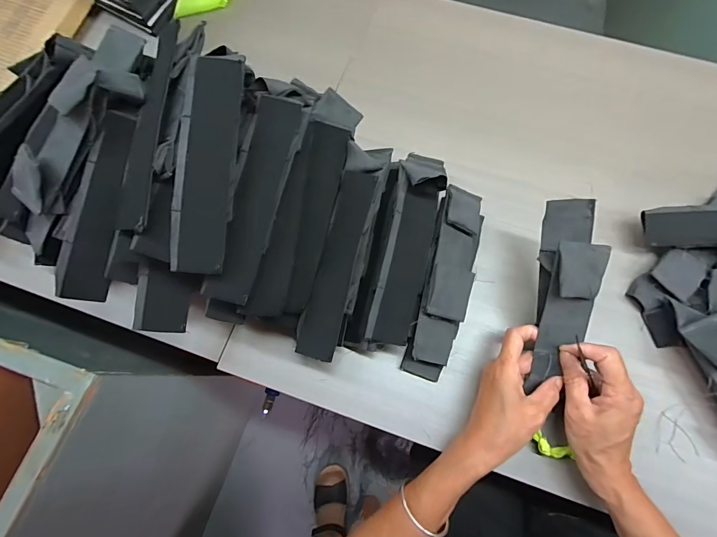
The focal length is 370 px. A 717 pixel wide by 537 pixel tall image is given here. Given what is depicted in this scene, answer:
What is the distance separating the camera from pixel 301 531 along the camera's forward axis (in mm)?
979

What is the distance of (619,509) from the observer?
0.320 meters

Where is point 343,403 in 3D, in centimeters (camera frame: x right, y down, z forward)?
(-1.7, 15.0, 40.8)

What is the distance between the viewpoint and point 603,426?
327 mm

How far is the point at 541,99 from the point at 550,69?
39 mm

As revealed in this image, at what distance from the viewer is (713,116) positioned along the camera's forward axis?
0.505 m

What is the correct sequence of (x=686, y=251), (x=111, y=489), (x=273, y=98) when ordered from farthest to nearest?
(x=111, y=489)
(x=686, y=251)
(x=273, y=98)

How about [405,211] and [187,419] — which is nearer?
[405,211]

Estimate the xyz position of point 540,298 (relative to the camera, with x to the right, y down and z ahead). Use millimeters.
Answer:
(187, 31, 378)

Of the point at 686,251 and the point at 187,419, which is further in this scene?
the point at 187,419

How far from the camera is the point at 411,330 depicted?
387 millimetres

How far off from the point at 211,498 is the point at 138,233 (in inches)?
38.85

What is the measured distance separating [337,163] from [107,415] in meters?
0.422

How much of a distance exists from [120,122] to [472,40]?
0.468m

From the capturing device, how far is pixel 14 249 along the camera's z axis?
0.460 meters

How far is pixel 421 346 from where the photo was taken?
1.263 ft

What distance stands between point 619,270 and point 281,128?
410 mm

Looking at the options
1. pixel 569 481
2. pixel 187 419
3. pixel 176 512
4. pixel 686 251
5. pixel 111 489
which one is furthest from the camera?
pixel 176 512

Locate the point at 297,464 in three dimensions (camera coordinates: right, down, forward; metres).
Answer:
(-0.174, 0.557, 1.044)

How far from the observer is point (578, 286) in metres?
0.341

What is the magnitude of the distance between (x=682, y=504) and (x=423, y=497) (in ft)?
0.871

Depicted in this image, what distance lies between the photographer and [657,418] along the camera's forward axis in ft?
1.277

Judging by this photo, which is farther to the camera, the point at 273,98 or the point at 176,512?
the point at 176,512
